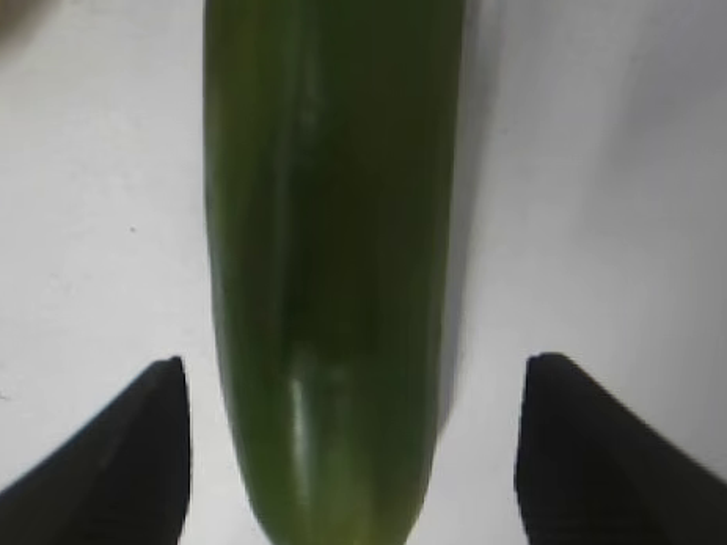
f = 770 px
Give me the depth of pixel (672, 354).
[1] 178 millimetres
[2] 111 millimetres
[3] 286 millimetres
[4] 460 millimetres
[1]
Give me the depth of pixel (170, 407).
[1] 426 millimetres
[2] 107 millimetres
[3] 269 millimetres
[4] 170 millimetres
[2]
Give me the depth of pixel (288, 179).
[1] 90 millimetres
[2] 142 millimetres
[2]
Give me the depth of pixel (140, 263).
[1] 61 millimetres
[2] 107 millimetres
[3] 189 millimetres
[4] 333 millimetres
[3]
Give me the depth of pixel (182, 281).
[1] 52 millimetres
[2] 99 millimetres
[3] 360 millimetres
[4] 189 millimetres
[4]
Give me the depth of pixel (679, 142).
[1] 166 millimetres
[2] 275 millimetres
[1]
